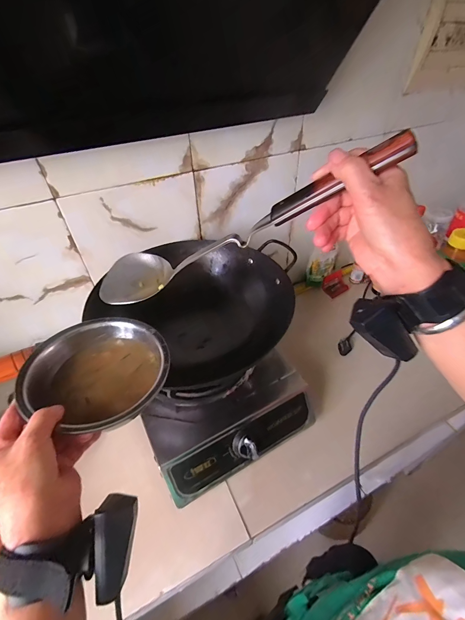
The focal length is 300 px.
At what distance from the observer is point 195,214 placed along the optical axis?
0.627 meters

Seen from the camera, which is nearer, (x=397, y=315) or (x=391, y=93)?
(x=397, y=315)

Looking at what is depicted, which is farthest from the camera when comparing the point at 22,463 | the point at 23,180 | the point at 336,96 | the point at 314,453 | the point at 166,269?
the point at 336,96

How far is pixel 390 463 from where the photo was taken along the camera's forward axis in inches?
32.38

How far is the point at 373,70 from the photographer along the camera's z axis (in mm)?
726

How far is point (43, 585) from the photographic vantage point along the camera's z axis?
0.661 feet

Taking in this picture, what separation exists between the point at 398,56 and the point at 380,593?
0.926 meters

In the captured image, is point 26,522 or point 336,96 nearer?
point 26,522

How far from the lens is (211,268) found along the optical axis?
65.4cm

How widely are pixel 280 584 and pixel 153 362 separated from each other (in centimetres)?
107.6

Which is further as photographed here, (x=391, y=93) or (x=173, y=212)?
(x=391, y=93)

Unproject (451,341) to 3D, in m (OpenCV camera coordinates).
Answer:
(0.192, 0.028, 0.259)

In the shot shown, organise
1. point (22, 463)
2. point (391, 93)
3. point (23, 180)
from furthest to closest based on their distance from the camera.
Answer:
point (391, 93) → point (23, 180) → point (22, 463)

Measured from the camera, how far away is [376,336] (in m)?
0.262

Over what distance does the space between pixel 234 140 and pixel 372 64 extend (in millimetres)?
453

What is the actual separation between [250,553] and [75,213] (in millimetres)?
887

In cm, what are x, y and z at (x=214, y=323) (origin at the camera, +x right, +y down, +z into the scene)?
(-3.6, 2.6, 58.6)

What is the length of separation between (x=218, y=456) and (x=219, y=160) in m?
0.549

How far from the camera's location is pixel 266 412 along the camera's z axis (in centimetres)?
52.6

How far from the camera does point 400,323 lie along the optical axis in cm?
26.2

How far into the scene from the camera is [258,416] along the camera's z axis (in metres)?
0.522

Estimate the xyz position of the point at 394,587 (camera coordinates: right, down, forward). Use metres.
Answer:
(0.126, 0.216, 0.230)

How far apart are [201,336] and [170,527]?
319 mm
